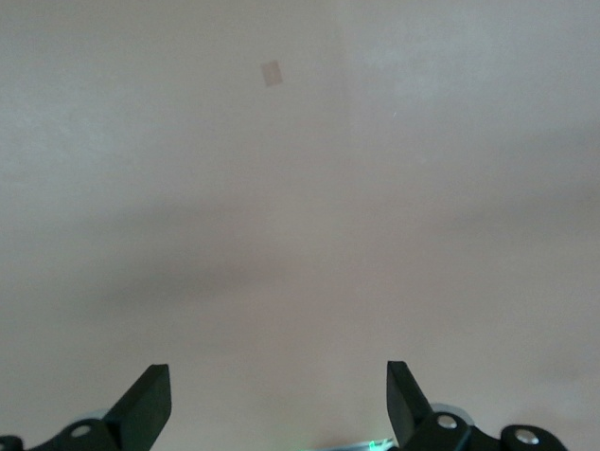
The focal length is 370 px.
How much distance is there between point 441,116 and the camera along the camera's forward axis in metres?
0.513

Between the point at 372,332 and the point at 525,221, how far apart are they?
0.965 ft

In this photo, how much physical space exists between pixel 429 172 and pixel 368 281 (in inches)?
7.41

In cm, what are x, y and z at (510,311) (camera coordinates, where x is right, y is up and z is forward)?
(34.7, -14.1, 59.5)

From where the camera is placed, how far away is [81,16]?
18.49 inches

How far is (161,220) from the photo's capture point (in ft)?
1.772

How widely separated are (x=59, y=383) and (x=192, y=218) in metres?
0.370

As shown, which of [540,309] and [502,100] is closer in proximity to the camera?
[502,100]

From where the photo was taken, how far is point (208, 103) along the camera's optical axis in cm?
50.1

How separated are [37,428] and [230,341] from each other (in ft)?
1.229

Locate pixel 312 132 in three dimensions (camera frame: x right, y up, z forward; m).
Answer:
(0.018, 0.130, 0.514)

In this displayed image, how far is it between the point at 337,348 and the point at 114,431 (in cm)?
52.5

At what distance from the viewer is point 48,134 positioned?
0.505 meters

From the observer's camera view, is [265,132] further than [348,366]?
No

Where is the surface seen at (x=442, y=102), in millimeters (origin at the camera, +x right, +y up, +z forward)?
(198, 171, 509)

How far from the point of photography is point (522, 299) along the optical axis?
59.0cm

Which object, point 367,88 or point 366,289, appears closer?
point 367,88

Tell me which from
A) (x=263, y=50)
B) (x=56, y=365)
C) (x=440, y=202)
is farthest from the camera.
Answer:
(x=56, y=365)

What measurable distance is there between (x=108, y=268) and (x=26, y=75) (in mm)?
281

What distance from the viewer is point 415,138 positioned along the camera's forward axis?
20.48 inches

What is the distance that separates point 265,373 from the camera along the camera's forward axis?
61.2cm

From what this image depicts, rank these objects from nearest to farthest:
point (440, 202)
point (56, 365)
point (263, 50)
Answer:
1. point (263, 50)
2. point (440, 202)
3. point (56, 365)

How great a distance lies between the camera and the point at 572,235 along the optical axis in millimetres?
564
